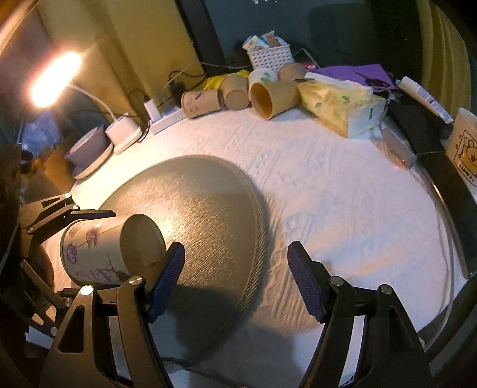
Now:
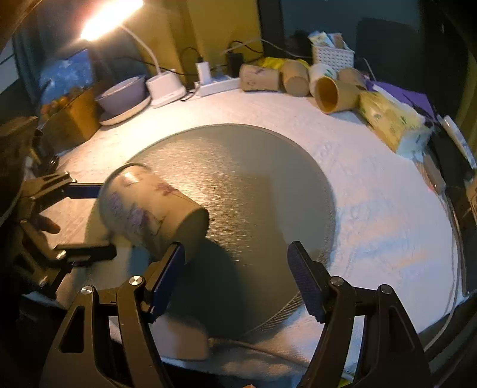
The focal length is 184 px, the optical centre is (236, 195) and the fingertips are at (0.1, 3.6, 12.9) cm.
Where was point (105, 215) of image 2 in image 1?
[69, 271]
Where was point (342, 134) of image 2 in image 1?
[284, 137]
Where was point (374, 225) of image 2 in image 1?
[319, 232]
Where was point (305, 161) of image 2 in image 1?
[237, 181]
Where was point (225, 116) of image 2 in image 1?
[172, 150]
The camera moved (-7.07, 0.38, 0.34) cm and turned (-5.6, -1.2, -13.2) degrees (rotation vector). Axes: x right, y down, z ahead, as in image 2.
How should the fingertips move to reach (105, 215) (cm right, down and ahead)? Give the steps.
Match in image 1: (69, 271)
Lens distortion: too large to triangulate
Depth by eye ≈ 12.9 cm
Right of the camera ≈ -11.4 cm
Down from the camera ≈ 1.8 cm
From the fingertips = (right, down, depth) - fingertips = (-11.4, 1.8, 12.9) - (0.1, 3.6, 12.9) = (-11.5, -1.8, 0.0) cm
Between the fingers? no
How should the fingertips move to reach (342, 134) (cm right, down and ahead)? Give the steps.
Match in image 1: (284, 137)
Lens distortion: too large to triangulate
Depth by eye ≈ 23.8 cm
Right of the camera ≈ 16.4 cm
Down from the camera ≈ -9.4 cm
From the fingertips = (right, down, depth) - fingertips = (16.4, -9.4, 23.8) - (0.1, 3.6, 12.9) = (16.3, -13.0, 10.9) cm
Between the fingers? no
